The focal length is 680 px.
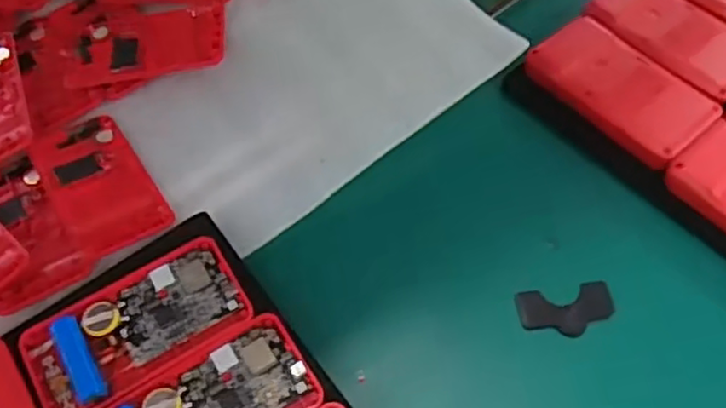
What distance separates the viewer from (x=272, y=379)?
367mm

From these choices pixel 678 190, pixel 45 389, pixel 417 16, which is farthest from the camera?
pixel 417 16

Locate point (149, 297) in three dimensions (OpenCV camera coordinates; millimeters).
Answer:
(-124, 55, 392)

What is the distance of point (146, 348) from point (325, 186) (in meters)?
0.149

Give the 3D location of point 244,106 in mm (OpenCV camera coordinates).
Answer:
(-84, -69, 479)

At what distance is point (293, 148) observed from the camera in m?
0.457

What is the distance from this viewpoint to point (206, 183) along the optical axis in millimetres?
448

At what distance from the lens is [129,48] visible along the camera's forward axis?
0.499 meters

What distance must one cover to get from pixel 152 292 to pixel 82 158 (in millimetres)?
122

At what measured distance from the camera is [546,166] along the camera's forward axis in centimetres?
45.0

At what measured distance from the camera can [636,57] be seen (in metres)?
0.468

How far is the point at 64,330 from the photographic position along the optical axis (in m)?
0.375

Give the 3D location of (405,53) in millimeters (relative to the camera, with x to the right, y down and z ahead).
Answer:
(29, -105, 473)

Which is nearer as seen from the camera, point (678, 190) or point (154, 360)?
point (154, 360)

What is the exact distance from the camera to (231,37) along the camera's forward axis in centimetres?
50.4

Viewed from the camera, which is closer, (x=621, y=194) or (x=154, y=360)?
(x=154, y=360)

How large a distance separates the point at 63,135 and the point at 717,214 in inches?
16.84

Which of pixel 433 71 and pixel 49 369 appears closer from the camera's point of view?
pixel 49 369

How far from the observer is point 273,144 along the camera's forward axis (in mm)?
461

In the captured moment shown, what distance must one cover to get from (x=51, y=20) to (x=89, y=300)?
27.2 centimetres

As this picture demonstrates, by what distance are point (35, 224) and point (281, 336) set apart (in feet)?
0.606

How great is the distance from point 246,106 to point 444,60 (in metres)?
0.141

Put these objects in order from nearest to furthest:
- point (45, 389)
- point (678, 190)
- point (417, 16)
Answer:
point (45, 389), point (678, 190), point (417, 16)
